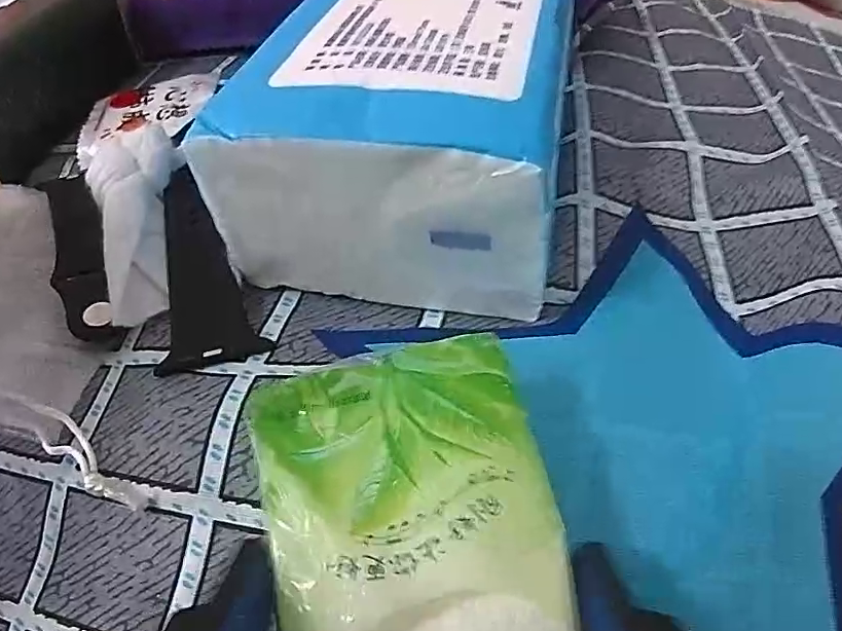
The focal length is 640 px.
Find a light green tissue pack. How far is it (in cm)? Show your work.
Position in the image: (421, 547)
Edges: (275, 580), (564, 533)
Apparent size = sqrt((564 - 275)^2 + (580 - 533)^2) = 293 px
Real size: about 5.2 cm
Distance = focal length * real size / apparent size = 640 * 5.2 / 293 = 11.4 cm
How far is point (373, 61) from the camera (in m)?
0.148
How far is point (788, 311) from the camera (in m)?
0.158
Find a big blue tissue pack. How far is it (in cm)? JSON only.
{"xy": [400, 125], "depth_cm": 13.3}
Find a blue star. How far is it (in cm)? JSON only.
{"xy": [708, 475], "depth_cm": 13.4}
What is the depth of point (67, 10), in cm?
22.4
